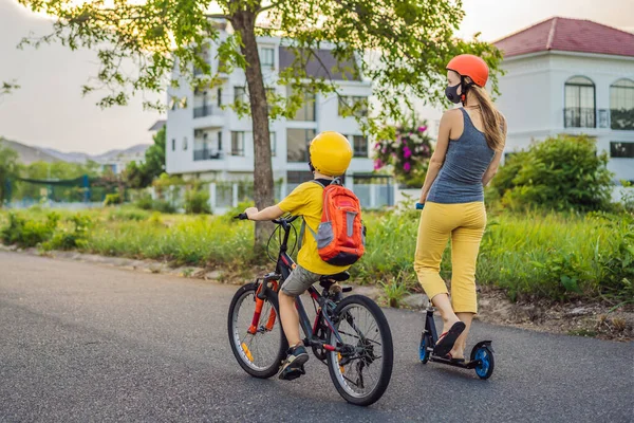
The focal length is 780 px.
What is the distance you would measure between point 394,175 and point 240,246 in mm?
16347

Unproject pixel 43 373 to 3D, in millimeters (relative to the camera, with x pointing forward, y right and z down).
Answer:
(5434, -1895, 1125)

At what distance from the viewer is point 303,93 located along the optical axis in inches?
579

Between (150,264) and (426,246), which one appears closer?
(426,246)

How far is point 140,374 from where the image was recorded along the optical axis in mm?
5418

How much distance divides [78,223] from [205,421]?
1479 cm

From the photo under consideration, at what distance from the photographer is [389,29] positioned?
11.9 metres

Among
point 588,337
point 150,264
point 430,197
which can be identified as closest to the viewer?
point 430,197

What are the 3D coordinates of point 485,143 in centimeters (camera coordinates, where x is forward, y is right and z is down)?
(522, 112, -45)

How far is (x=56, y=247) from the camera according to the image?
59.0 feet

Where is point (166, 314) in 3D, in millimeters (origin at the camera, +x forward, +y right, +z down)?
(8250, -1586, 1085)

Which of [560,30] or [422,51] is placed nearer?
[422,51]

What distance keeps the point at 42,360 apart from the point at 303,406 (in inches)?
92.5

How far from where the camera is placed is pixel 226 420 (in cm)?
432

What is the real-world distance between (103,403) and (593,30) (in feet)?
133

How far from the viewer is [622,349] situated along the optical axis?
20.2 ft

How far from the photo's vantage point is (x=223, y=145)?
54.9 meters

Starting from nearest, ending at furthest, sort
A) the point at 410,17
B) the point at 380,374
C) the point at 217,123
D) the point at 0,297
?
the point at 380,374 < the point at 0,297 < the point at 410,17 < the point at 217,123

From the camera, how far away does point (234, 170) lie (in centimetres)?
5475

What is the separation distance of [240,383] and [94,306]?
4.15 m

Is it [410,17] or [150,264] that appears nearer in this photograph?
[410,17]

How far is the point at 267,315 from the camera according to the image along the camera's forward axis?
5.39 meters

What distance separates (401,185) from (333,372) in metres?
23.1
